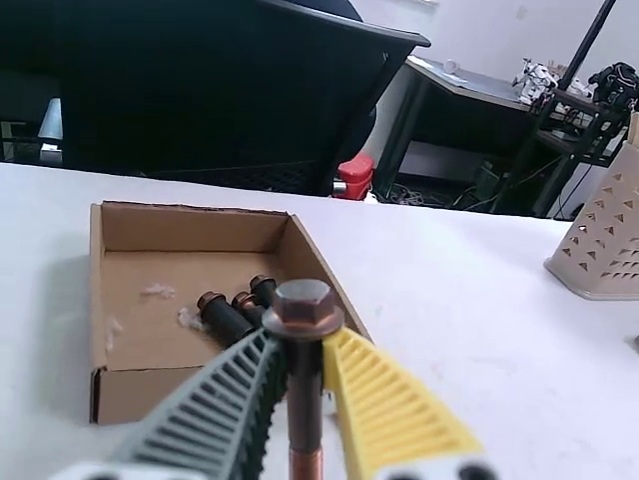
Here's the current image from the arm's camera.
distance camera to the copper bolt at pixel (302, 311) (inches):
4.8
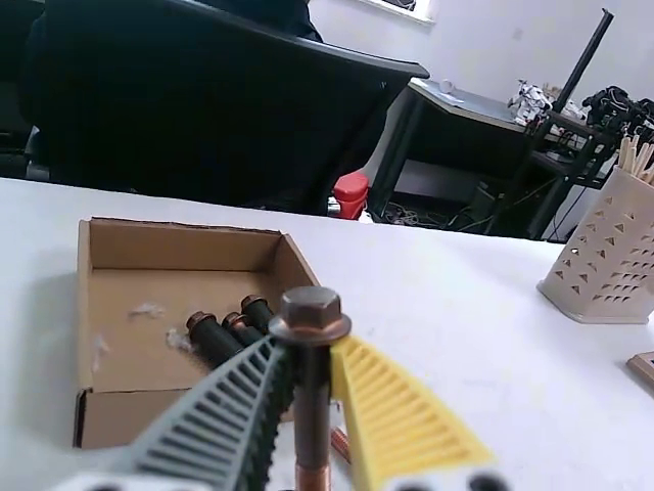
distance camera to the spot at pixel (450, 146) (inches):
99.9
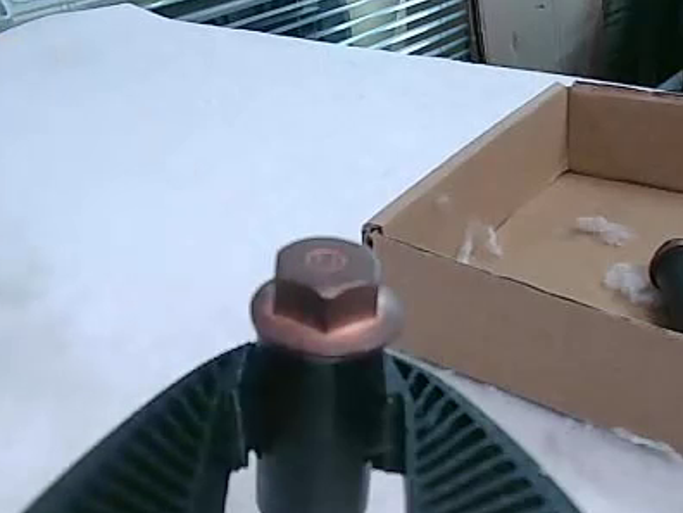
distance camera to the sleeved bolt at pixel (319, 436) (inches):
4.5
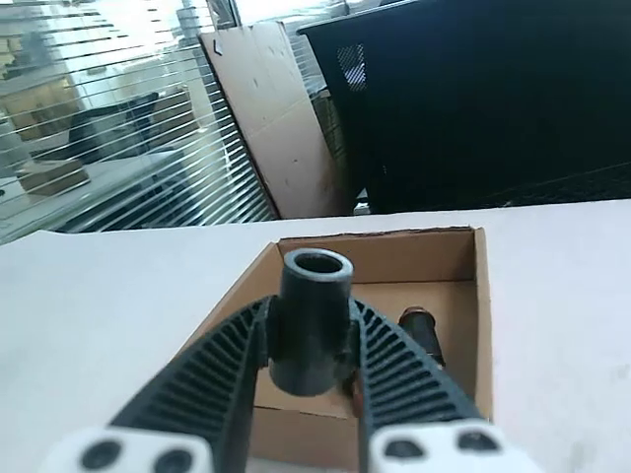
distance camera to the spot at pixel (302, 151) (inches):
55.2
